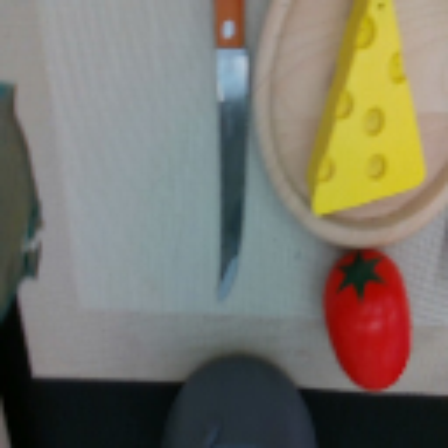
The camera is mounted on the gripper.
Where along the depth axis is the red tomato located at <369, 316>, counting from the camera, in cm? Somewhere near 24.9cm.
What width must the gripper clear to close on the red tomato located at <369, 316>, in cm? Around 4.5cm across.
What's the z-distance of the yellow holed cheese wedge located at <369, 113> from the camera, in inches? It's 8.7in away.
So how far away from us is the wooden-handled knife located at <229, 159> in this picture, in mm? The depth is 253mm.
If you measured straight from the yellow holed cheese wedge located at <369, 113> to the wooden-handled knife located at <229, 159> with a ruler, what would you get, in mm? approx 80mm
